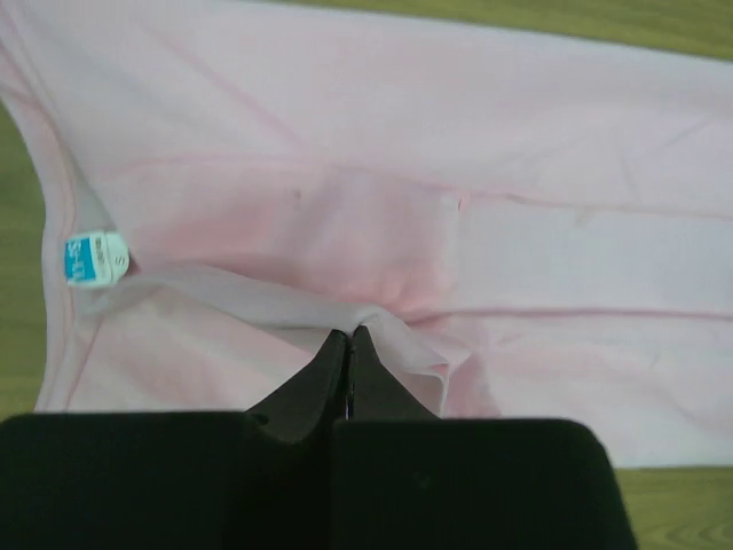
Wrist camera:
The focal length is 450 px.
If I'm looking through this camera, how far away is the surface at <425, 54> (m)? Approximately 0.227 m.
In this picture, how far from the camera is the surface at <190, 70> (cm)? 20.7 cm from the camera.
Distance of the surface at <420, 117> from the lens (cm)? Close to 23.2 cm.
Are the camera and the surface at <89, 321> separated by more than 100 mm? Yes.
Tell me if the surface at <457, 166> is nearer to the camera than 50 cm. Yes.
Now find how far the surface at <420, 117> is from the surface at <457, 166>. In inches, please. About 1.3 in apart.
